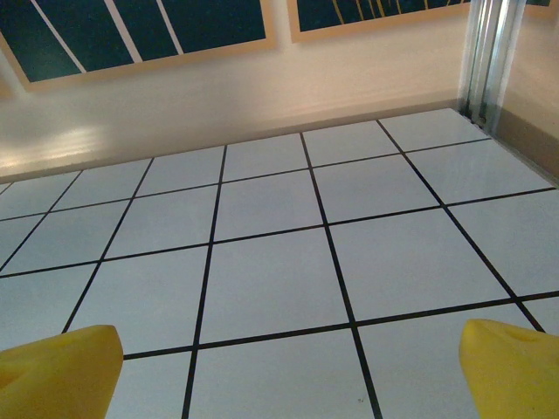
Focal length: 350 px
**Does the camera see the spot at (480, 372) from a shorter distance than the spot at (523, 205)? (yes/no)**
yes

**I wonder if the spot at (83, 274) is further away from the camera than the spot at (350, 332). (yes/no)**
yes

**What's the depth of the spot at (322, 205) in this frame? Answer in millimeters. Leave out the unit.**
318

